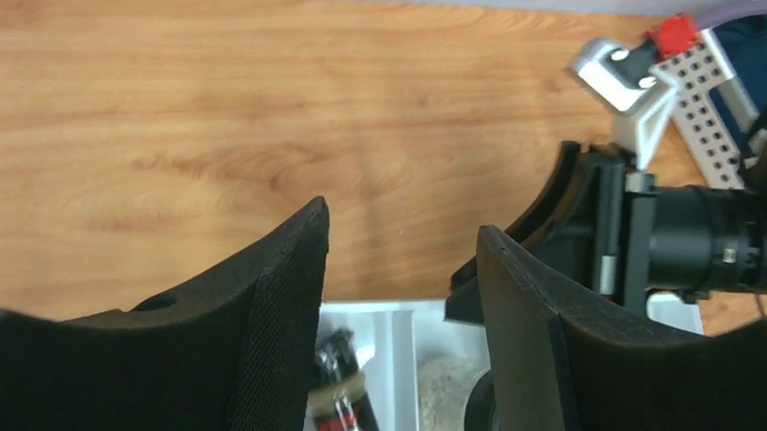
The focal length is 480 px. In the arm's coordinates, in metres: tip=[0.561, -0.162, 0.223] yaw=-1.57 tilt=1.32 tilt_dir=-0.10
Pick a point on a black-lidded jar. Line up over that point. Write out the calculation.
Black-lidded jar: pixel (340, 403)
Where the gripper would land: (294, 310)
Offset right in the image ≈ 0.027 m
Offset up in the image ≈ -0.055 m
Image right, in the arm's axes = (cos(yaw), sin(yaw)) = (cos(-1.57), sin(-1.57)) = (0.001, -1.000)
Image up, in the arm's axes = (-sin(yaw), cos(yaw)) = (1.000, 0.001)
Move = offset right × image right + offset up × image up = 0.027 × (0.001, -1.000) + (-0.055) × (1.000, 0.001) = (-0.055, -0.027) m
New position = tip + move = (0.561, -0.162) + (-0.055, -0.027) = (0.506, -0.189) m
Length of the move = √((-0.055)² + (-0.027)²) = 0.061 m
Lined up already (within 0.02 m)? 0.061 ≥ 0.02, so no
